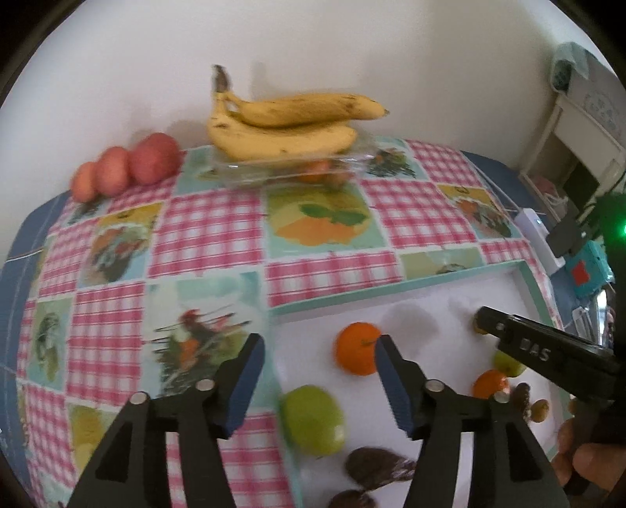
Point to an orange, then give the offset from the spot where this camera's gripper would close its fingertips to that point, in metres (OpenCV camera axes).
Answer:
(358, 353), offset (0.028, 0.018, 0.022)

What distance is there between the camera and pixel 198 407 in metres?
0.063

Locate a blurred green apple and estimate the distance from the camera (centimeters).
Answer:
(313,420), 12.4 centimeters

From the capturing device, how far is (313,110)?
0.225 meters

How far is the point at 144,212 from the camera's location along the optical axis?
0.796 feet

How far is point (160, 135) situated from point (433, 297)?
400mm

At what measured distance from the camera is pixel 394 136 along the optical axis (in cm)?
37.1

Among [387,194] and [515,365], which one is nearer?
[515,365]

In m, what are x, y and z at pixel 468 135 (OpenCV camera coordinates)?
(0.316, -0.292, 0.365)

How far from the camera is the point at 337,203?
0.856ft

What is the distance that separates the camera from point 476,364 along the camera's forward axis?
0.177 m

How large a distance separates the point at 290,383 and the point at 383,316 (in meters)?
0.094

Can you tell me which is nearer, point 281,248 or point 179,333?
point 179,333

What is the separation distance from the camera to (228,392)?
0.242ft

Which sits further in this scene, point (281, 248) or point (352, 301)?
point (281, 248)

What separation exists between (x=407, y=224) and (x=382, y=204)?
3.9 cm

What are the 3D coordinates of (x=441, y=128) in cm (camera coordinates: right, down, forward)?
(24.0, -28.3, 35.6)

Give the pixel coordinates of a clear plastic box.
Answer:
[273,169]

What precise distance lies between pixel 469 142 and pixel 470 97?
0.363 feet

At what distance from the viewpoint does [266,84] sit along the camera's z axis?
0.881 feet
